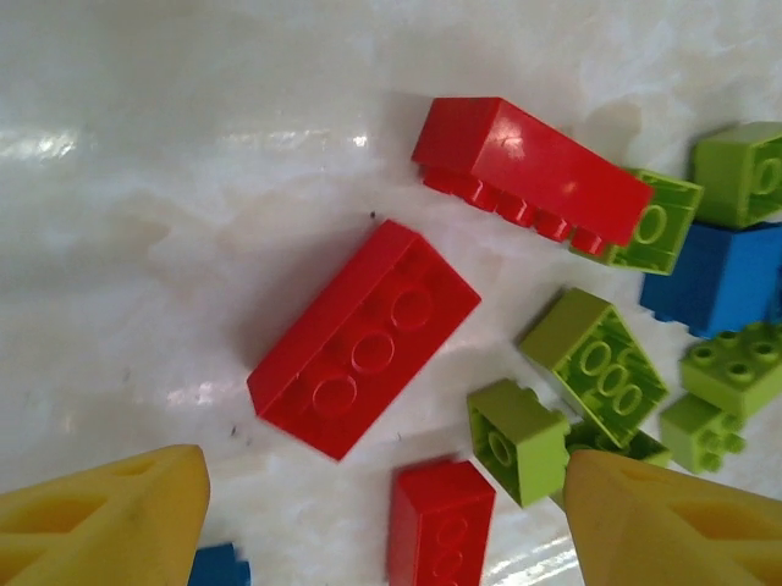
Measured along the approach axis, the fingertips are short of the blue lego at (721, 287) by nine centimetres.
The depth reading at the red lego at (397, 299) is thirteen centimetres.
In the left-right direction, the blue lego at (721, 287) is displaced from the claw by twelve centimetres to the right.
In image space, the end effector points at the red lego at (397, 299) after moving up.
